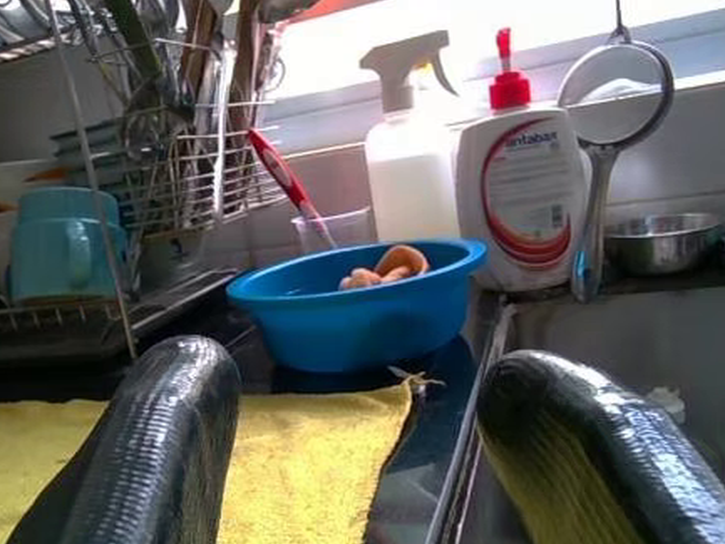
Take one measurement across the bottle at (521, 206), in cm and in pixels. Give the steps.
Real span: about 15.9 cm
Opposite edges: (521, 74), (521, 290)
Span in pixels = 290 - 74 = 216 px
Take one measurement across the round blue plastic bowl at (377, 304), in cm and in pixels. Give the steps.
Real span: about 12.6 cm
Opposite edges: (258, 324), (468, 289)
Span in pixels = sqrt((468 - 258)^2 + (324 - 289)^2) = 213 px
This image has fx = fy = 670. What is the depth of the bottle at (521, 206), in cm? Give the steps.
Depth = focal length * real span / span in pixels = 670 * 15.9 / 216 = 49.3 cm
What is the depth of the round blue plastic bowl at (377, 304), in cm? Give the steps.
Depth = focal length * real span / span in pixels = 670 * 12.6 / 213 = 39.6 cm
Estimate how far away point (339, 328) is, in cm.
37.5
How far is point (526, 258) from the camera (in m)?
0.502
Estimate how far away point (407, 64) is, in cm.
53.2
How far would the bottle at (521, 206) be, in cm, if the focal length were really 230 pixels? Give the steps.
Depth = focal length * real span / span in pixels = 230 * 15.9 / 216 = 16.9 cm
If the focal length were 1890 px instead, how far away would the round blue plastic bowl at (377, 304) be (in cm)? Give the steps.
Depth = focal length * real span / span in pixels = 1890 * 12.6 / 213 = 111.8 cm
